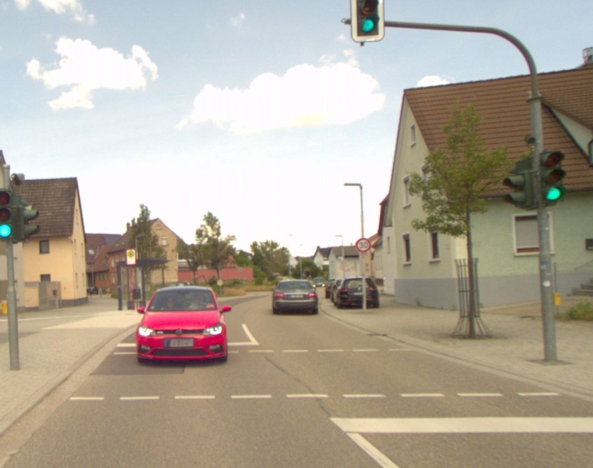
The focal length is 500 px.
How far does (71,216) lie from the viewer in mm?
35401

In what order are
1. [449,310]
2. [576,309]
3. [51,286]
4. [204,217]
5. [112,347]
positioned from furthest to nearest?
1. [204,217]
2. [51,286]
3. [449,310]
4. [576,309]
5. [112,347]

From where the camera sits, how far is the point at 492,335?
45.4 feet

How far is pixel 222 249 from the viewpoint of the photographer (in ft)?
152

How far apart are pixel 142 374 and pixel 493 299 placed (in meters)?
16.2

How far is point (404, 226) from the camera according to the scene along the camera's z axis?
92.1 ft

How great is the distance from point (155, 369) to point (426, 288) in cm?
1812

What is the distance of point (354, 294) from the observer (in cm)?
2396

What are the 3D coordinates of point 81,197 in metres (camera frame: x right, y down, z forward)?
(-17.84, -3.20, 39.21)

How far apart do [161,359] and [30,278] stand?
29.6 meters

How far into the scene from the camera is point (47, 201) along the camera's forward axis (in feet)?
119

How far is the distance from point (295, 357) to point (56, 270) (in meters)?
29.8

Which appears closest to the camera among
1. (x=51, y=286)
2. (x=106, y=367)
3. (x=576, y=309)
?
(x=106, y=367)

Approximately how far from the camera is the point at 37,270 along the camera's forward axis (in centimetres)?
3399

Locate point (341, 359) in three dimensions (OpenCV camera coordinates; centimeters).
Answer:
(74, 244, 1030)

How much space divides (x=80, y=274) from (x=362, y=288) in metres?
23.1

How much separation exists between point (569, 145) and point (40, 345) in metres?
20.7

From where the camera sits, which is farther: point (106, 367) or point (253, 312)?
point (253, 312)

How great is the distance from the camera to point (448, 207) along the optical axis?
13556 millimetres

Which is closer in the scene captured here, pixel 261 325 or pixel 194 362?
pixel 194 362

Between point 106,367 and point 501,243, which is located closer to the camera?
point 106,367

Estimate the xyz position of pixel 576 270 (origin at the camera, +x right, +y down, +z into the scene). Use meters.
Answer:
(9.36, 1.49, 21.84)

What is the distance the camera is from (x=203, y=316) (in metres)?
9.62
